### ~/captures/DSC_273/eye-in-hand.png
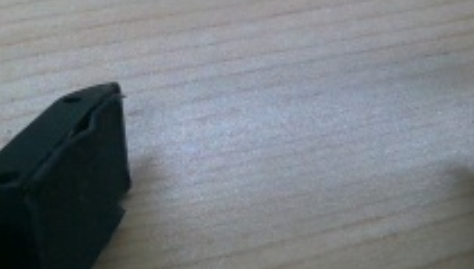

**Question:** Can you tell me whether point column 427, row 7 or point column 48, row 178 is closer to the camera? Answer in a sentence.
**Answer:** I'd say point column 48, row 178.

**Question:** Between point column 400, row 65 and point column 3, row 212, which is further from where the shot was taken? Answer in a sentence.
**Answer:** The more distant is point column 400, row 65.

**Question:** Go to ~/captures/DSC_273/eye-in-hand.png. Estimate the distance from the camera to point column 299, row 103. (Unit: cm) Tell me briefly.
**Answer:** 11.2 cm or so.

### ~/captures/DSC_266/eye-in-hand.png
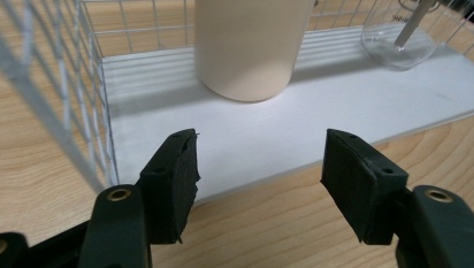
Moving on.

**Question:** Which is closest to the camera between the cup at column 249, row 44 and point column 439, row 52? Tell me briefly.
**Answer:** Looks like the cup at column 249, row 44.

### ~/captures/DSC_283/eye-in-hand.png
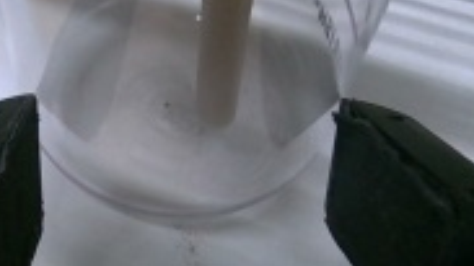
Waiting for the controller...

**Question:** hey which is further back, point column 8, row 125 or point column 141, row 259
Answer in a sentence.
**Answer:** Point column 141, row 259 sits farther back.

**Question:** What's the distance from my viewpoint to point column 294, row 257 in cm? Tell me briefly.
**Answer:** Looks like 12.5 cm.

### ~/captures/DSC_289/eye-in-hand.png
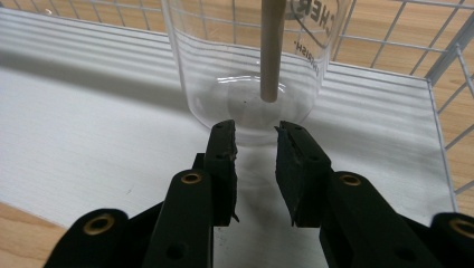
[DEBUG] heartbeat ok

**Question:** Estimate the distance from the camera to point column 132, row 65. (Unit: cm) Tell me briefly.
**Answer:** Roughly 17.1 cm.

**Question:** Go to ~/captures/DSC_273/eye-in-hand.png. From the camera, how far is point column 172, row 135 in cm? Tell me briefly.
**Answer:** 11.0 cm from the camera.

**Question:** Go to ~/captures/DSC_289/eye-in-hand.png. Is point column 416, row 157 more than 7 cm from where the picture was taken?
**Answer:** yep

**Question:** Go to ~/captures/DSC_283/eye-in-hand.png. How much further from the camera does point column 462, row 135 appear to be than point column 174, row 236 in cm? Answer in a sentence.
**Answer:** I'd say 2.8 cm.

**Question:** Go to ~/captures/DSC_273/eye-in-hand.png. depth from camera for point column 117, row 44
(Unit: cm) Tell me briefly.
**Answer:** Roughly 12.1 cm.

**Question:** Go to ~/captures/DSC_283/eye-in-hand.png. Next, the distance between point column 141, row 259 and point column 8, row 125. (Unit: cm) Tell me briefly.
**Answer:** 4.9 cm or so.

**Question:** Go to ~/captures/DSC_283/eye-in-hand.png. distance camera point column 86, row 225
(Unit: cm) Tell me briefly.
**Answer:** 12.2 cm from the camera.

